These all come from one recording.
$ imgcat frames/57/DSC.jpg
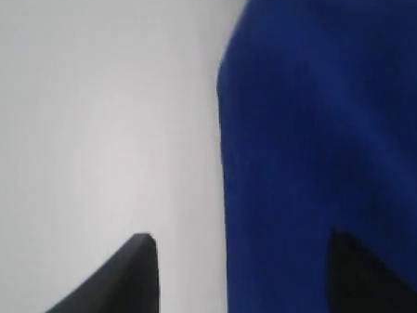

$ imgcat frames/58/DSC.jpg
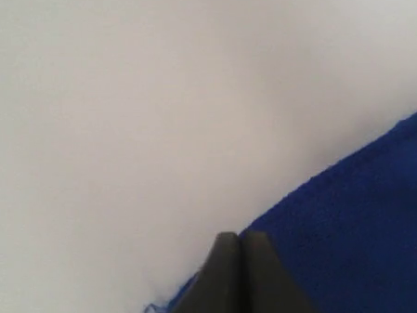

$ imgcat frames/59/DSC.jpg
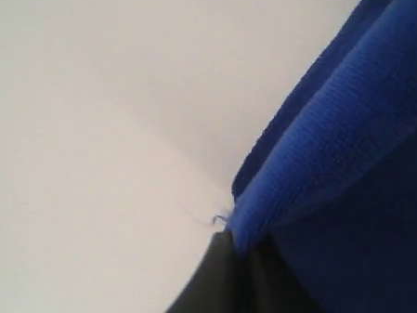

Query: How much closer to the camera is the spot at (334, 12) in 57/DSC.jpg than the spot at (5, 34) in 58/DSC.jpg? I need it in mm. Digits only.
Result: 32
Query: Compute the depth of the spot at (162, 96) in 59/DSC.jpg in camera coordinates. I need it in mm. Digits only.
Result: 252
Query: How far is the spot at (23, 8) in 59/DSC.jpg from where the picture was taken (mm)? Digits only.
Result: 339
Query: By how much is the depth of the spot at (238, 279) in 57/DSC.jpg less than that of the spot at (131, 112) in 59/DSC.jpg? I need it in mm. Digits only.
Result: 77
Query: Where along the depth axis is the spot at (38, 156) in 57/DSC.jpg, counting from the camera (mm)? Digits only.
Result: 196
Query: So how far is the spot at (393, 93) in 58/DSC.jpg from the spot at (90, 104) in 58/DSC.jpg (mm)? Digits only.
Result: 128
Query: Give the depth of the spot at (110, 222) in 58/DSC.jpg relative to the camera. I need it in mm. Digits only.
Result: 180
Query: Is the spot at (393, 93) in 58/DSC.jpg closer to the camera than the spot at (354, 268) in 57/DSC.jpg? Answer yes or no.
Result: No
